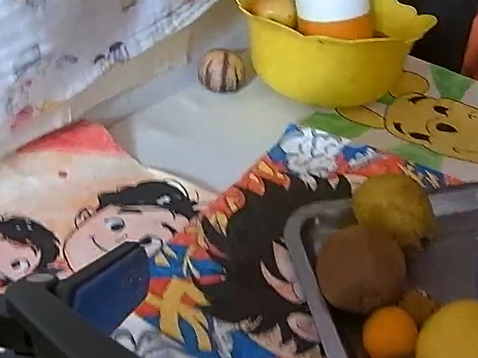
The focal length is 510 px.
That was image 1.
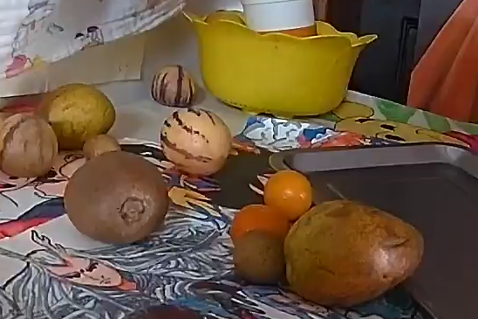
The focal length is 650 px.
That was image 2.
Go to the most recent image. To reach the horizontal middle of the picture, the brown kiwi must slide right.
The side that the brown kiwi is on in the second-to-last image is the right.
